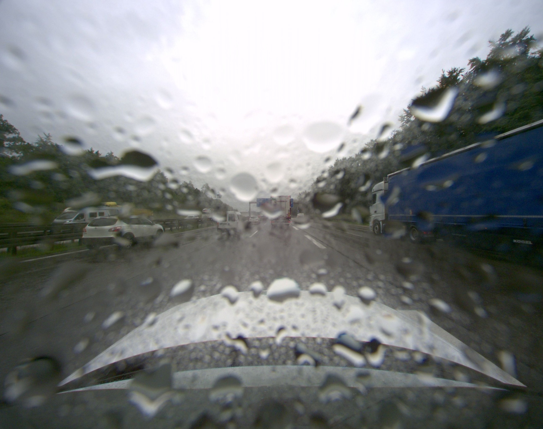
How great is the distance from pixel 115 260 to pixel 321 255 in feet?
29.2

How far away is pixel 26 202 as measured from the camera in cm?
3597

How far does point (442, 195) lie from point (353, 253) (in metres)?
4.62

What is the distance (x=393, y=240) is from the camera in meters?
11.2

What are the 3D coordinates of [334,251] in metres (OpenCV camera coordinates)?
(2.42, 1.54, 8.27)

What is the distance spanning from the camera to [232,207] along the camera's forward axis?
15.7m

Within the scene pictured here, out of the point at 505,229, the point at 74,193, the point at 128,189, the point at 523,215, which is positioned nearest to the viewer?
the point at 523,215

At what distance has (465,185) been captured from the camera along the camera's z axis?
7490 millimetres

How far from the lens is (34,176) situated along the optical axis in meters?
39.5

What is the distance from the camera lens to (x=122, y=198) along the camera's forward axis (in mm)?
62424

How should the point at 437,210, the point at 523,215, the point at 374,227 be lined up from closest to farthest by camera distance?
the point at 523,215 → the point at 437,210 → the point at 374,227

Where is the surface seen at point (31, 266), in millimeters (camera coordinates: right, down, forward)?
(-10118, 2180, 8437)

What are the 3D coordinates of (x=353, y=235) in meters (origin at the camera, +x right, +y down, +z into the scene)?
(5.60, 1.54, 14.52)

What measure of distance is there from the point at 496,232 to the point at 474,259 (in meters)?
1.09

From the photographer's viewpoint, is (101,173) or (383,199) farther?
(101,173)

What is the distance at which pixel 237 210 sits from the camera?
15.7 metres

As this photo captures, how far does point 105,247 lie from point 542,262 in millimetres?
15016

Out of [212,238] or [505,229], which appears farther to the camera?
[212,238]

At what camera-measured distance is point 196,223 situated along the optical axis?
2516 centimetres

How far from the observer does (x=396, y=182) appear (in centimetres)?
1184

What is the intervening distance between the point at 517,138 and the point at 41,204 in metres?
57.7

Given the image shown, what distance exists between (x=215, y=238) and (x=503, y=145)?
15.3 m
